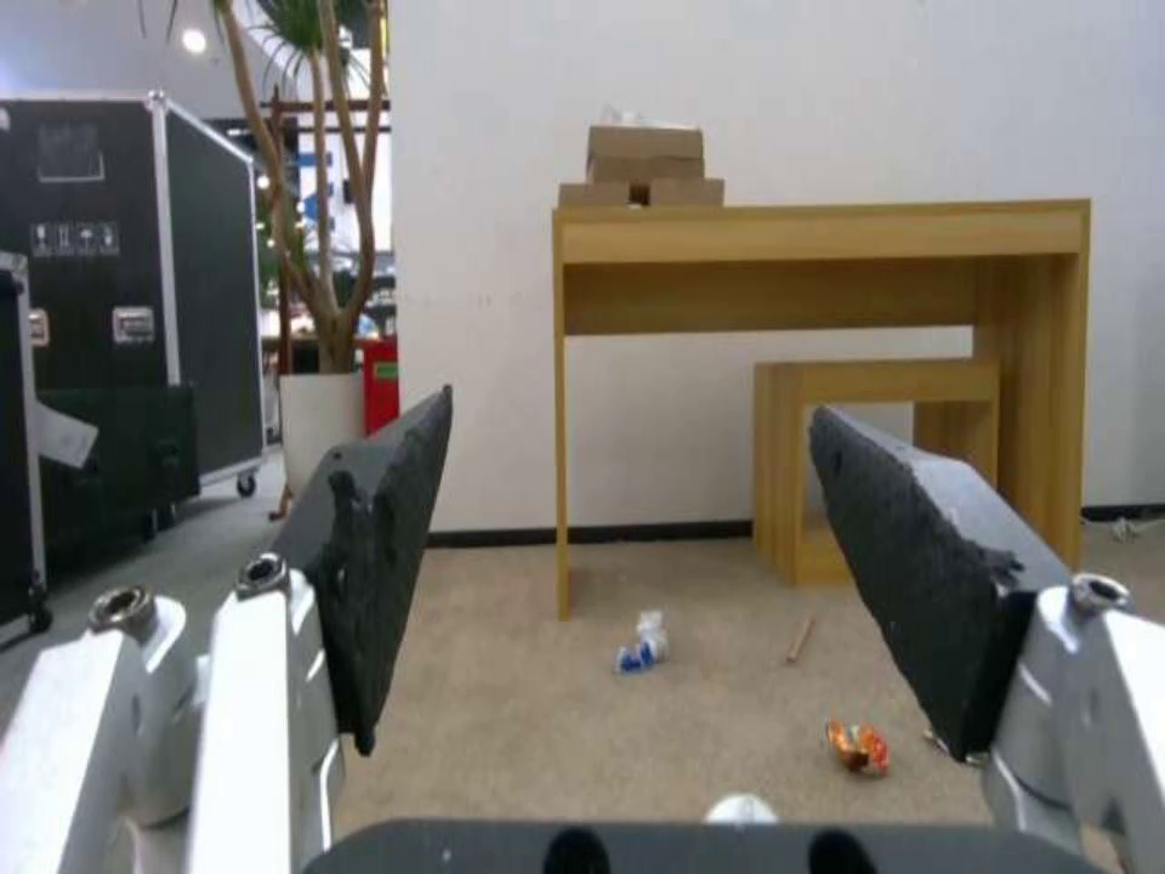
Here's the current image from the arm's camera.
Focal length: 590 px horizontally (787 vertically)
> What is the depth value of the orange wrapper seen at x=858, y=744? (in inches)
35.1 in
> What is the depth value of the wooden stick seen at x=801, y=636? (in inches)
51.5 in
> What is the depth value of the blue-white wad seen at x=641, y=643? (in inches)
48.4 in
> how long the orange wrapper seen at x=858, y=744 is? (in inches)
3.6 in
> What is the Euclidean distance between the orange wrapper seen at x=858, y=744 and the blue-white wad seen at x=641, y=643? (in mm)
450 mm
